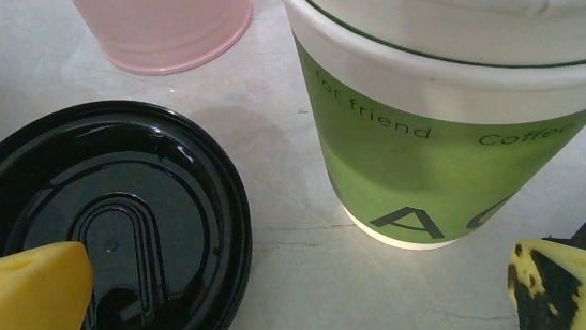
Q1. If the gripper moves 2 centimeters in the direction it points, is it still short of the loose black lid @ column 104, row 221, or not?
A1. Yep

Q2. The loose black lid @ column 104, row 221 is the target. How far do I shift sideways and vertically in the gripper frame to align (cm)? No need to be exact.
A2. Go 7 centimeters to the left and 3 centimeters down.

